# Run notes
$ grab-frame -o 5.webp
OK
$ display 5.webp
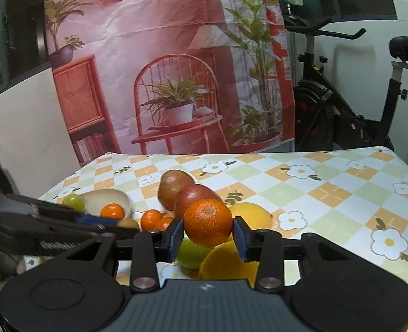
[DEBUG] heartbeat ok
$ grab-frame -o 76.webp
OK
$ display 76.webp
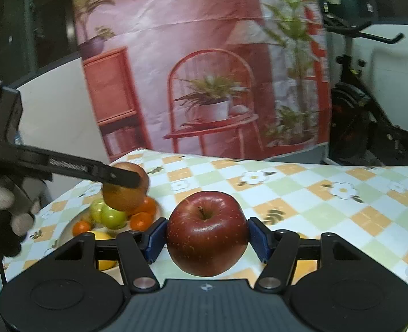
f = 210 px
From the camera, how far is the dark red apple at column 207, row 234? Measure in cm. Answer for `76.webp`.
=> 11.1
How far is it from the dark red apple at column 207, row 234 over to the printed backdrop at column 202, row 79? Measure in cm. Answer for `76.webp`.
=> 87.4
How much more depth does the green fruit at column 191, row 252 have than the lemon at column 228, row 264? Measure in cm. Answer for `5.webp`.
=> 4.2
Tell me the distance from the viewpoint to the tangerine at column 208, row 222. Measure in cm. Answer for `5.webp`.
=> 13.1
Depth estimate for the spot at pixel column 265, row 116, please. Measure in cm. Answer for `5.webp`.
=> 116.5
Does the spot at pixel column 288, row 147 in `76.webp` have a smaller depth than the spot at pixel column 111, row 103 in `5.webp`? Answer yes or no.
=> No.
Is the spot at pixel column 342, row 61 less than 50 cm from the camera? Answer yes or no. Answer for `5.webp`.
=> No.
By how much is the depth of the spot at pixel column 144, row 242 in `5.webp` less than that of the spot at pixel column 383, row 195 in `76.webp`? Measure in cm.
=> 18.5
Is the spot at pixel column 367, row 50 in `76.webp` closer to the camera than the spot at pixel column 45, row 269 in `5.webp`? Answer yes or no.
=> No.
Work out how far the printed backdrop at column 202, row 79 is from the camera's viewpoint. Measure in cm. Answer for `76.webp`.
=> 88.3
